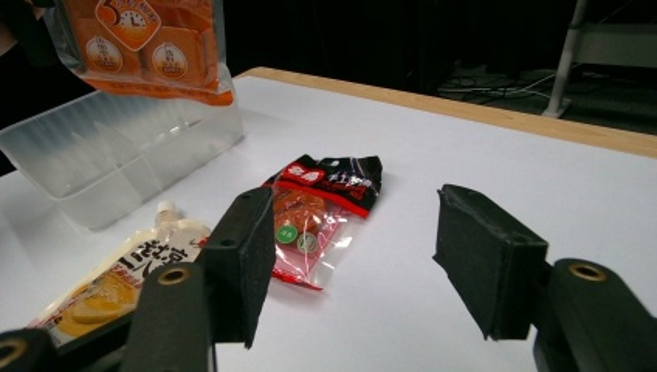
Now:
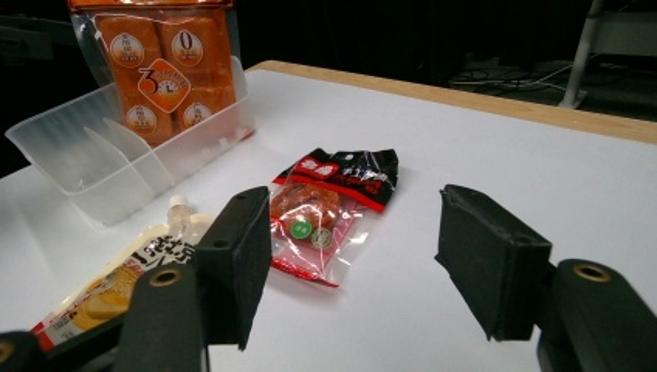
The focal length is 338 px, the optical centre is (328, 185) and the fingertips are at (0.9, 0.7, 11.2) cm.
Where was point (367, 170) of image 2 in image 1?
[352, 176]
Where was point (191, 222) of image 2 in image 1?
[178, 227]
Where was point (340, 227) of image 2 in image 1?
[325, 231]
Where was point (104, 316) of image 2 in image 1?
[91, 321]
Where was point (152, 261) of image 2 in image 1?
[139, 265]
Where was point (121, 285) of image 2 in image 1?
[108, 290]
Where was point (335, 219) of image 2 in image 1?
[320, 224]
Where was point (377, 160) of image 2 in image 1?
[362, 166]
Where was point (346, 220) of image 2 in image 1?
[331, 225]
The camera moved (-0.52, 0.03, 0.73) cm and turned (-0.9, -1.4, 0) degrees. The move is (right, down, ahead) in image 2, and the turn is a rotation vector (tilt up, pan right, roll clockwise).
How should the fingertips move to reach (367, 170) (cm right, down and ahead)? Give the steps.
Match in image 1: (352, 176)
Lens distortion: small
With the camera's turn undone = (352, 176) rotated by (0.9, 1.4, 0) degrees = (360, 171)
Shift in x = 360 - 367 = -7 px, too small to triangulate
Estimated depth ≈ 31.6 cm
Right of the camera = (x - centre x) · depth / focal length = (367 - 328) · 31.6 / 338 = 3.6 cm
Down from the camera = (y - centre y) · depth / focal length = (170 - 185) · 31.6 / 338 = -1.4 cm
Offset = (right, down, depth) - fingertips = (3.6, -1.4, 31.6) - (0.9, 0.7, 11.2) = (2.7, -2.1, 20.4) cm
Would the fingertips close on that exact spot? no
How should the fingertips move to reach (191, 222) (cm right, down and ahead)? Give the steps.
Match in image 1: (178, 227)
Lens distortion: small
With the camera's turn undone = (178, 227) rotated by (0.9, 1.4, 0) degrees = (188, 221)
Shift in x = 188 - 191 = -3 px, too small to triangulate
Estimated depth ≈ 31.0 cm
Right of the camera = (x - centre x) · depth / focal length = (191 - 328) · 31.0 / 338 = -12.6 cm
Down from the camera = (y - centre y) · depth / focal length = (222 - 185) · 31.0 / 338 = 3.4 cm
Offset = (right, down, depth) - fingertips = (-12.6, 3.4, 31.0) - (0.9, 0.7, 11.2) = (-13.5, 2.7, 19.8) cm
Would the fingertips close on that exact spot? no
